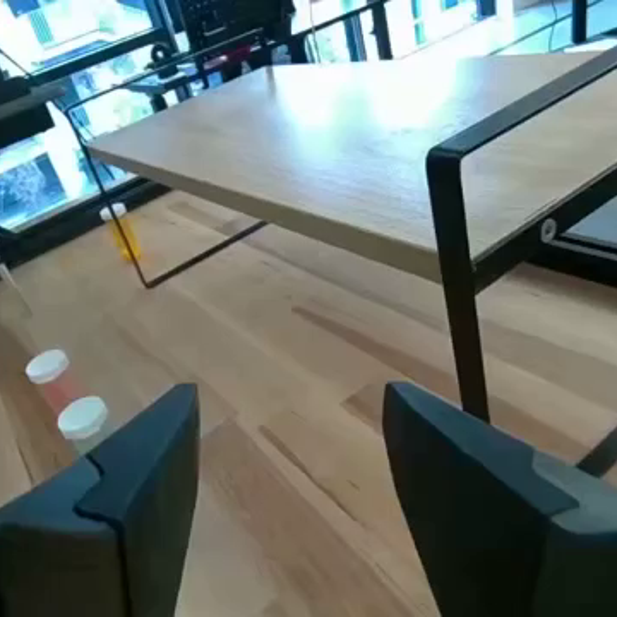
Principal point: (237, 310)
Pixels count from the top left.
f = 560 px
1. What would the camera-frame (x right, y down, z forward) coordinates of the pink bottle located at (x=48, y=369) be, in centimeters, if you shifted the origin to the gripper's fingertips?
(-13.6, 1.9, 24.0)
